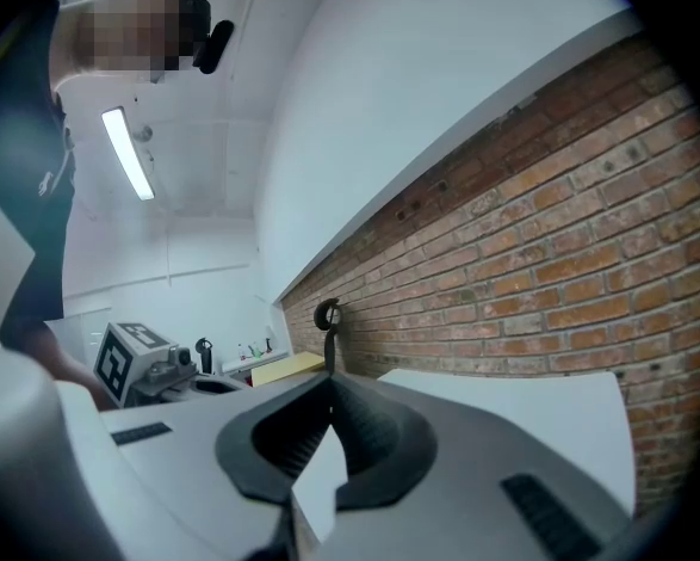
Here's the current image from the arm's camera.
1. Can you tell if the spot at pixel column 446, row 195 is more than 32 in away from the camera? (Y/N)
N
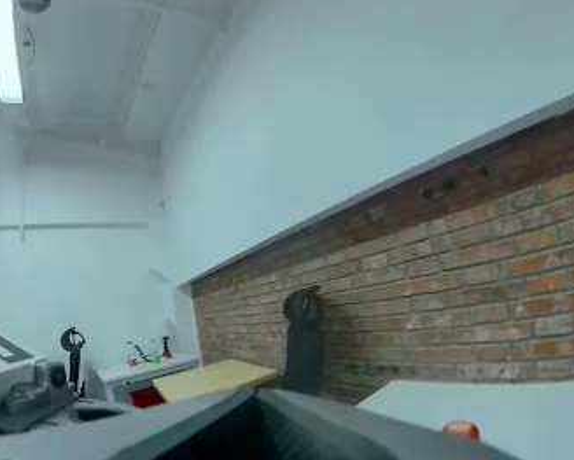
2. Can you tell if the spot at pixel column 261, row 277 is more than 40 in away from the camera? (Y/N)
Y
